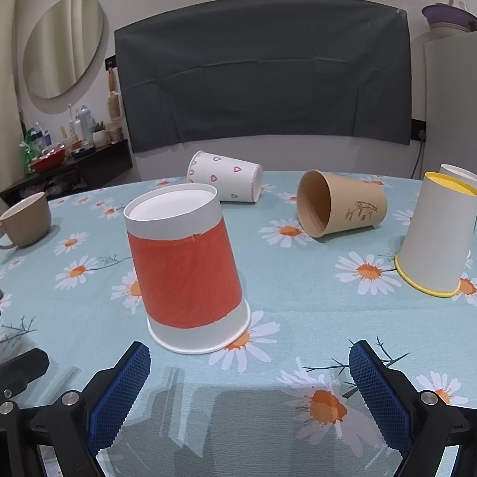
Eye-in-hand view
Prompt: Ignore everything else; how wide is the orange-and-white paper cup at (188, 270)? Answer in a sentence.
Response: The width of the orange-and-white paper cup at (188, 270) is 2.3 inches.

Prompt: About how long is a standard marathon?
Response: A standard marathon is about 42.2 kilometers long.

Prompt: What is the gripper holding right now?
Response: The gripper isn't holding anything; its jaws are open and empty.

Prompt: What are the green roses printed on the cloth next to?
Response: The flowers printed on the cloth are white daisies with orange centers, not green roses.

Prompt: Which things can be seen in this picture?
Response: There are several cups on a patterned cloth, a round mirror, a dark shelf with bottles, a dark covering on the wall, and the gripper's jaws.

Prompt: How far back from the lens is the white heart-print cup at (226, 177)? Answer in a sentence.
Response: Along the camera's viewing axis, the white heart-print cup at (226, 177) is 12.6 inches out.

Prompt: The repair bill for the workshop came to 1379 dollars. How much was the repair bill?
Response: 1379 dollars

